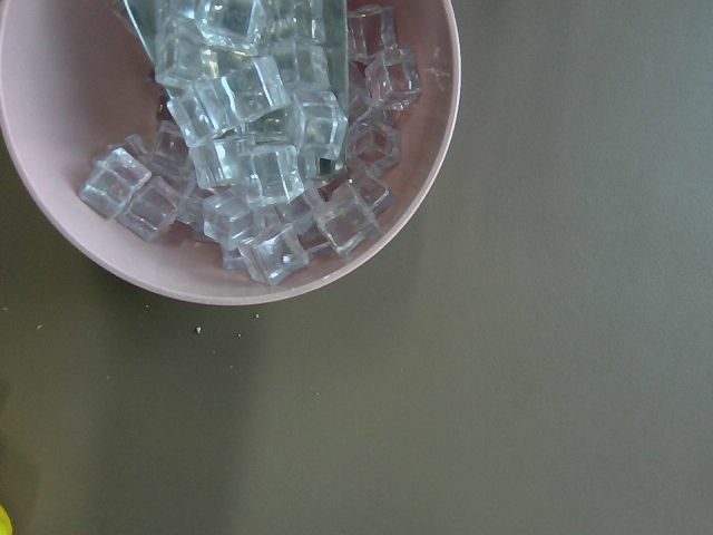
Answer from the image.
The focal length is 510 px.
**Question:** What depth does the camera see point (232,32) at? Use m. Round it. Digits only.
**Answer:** 0.22

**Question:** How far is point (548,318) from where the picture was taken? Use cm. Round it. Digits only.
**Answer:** 33

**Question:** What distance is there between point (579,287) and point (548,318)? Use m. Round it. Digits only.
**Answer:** 0.03

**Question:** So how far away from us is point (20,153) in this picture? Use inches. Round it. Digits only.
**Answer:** 9

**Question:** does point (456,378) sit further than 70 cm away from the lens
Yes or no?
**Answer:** No

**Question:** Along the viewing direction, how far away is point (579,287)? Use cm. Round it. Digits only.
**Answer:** 32

